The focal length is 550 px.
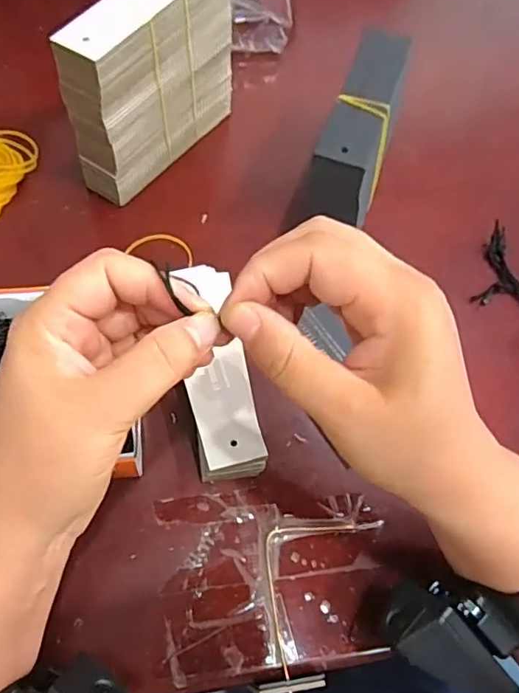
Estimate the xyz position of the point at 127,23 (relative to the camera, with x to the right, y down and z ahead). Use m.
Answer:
(-0.074, -0.174, 0.321)

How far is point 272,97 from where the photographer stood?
46.9 cm

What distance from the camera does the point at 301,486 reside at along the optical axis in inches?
11.98

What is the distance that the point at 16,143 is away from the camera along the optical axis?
40.4cm

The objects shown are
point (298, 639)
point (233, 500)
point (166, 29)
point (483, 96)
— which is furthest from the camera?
point (483, 96)

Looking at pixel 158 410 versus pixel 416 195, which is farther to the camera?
pixel 416 195

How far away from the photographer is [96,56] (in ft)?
1.003

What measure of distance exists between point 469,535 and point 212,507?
13.3cm

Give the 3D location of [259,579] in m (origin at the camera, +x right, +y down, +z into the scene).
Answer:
(0.000, 0.123, 0.275)

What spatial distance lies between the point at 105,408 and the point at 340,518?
16.6 cm

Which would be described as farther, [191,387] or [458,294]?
[458,294]

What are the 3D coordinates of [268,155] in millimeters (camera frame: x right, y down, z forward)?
(5, -139, 431)

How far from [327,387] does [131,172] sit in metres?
0.251

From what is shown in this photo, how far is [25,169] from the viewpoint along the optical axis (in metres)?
0.397

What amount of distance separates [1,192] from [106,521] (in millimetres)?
242

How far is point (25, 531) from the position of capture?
0.183 meters

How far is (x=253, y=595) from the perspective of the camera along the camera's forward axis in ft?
0.889

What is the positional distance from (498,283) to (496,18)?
11.84 inches

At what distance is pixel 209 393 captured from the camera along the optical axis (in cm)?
29.4

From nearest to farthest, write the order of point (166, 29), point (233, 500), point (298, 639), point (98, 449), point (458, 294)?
point (98, 449) < point (298, 639) < point (233, 500) < point (166, 29) < point (458, 294)

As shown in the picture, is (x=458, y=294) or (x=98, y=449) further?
(x=458, y=294)

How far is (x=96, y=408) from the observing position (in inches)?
7.30

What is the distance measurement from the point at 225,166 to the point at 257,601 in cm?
30.6
